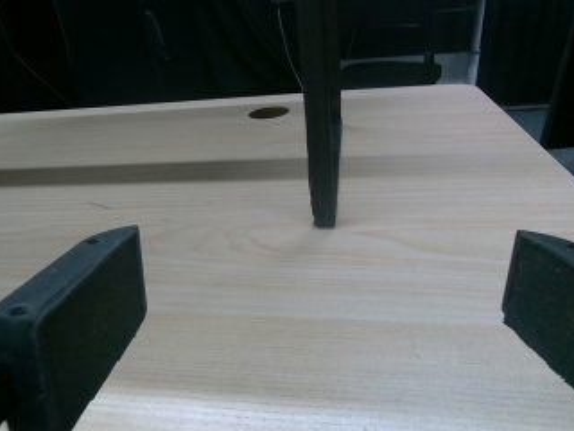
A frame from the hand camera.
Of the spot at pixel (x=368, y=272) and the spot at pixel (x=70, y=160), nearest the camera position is the spot at pixel (x=368, y=272).
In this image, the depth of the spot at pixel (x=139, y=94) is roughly 179 cm.
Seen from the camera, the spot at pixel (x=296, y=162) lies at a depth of 40 cm.
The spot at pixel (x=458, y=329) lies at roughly 20 cm from the camera.
